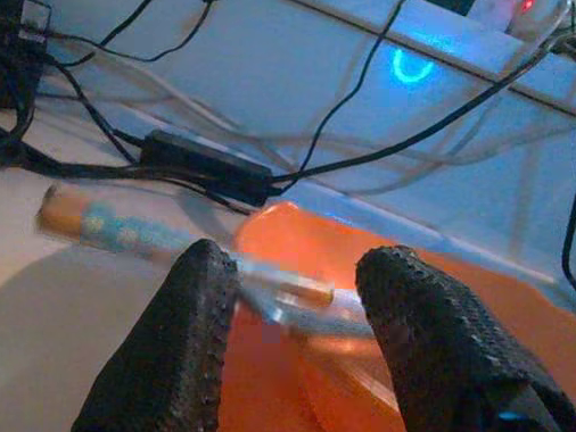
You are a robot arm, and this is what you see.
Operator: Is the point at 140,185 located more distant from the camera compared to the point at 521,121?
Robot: No
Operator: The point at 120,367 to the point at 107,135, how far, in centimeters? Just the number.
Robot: 41.7
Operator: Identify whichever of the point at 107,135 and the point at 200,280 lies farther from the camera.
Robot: point at 107,135
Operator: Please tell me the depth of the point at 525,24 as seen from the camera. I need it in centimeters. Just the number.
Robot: 46.1
